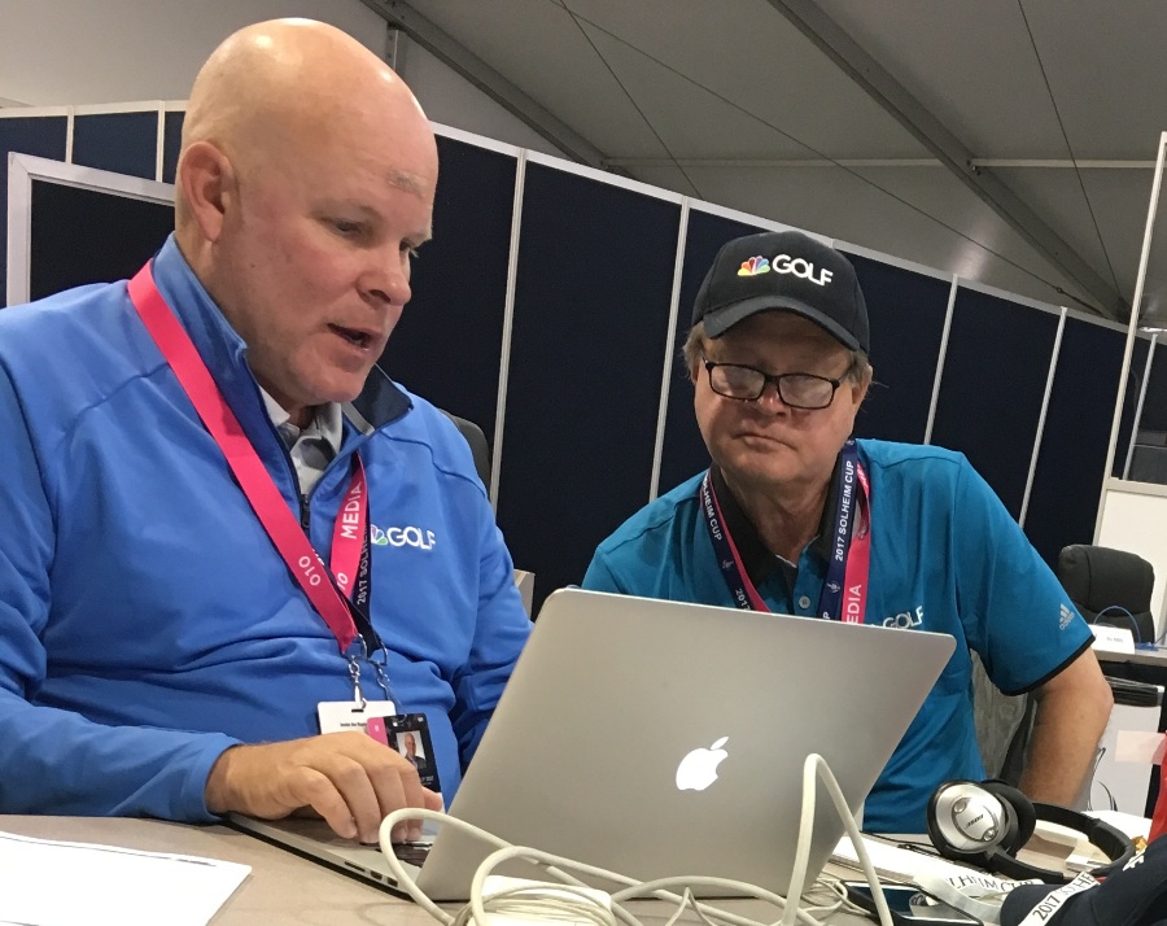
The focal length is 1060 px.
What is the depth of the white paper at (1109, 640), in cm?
313.7
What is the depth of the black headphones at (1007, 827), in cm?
114.0
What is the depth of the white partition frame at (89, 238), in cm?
179.9
